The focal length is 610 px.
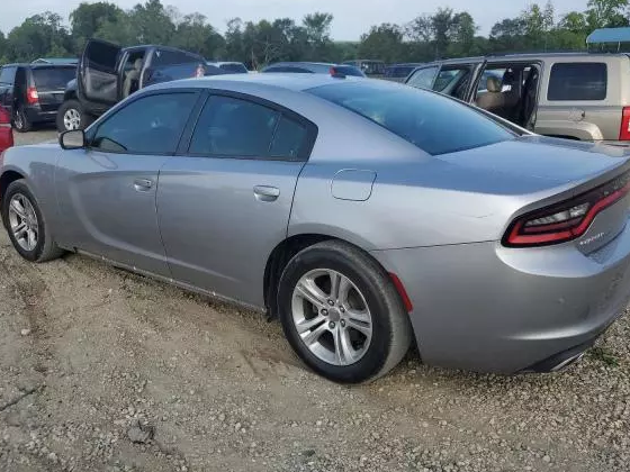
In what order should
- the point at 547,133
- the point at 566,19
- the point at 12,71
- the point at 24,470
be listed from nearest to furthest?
the point at 24,470 < the point at 547,133 < the point at 12,71 < the point at 566,19

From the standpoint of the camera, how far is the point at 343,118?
3.10m

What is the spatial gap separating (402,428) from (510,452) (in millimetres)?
461

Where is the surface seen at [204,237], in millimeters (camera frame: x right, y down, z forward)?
(-626, 9, 3460)

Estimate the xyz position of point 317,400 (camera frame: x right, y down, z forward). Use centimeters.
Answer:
(1, 80, 299)

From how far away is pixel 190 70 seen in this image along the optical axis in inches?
407

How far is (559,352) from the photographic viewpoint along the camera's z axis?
8.54 ft

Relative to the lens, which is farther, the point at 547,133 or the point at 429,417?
the point at 547,133

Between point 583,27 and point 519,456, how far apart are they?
2823 inches

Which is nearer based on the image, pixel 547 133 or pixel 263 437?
pixel 263 437

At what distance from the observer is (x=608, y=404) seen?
2.88 m

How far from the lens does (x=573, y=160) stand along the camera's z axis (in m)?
2.91

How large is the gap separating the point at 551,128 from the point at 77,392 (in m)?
5.50

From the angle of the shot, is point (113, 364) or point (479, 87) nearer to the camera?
point (113, 364)

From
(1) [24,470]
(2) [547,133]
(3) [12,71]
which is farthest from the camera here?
(3) [12,71]

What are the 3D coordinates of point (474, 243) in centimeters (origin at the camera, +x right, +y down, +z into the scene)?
(65, 3, 251)

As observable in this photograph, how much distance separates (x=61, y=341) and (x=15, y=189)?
1.86 m

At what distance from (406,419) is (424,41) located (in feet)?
215

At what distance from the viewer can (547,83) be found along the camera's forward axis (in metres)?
6.65

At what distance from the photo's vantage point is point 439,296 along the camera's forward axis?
264 cm

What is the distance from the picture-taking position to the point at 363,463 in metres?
2.53

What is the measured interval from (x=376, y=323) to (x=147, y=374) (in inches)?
50.3

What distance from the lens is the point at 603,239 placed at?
108 inches
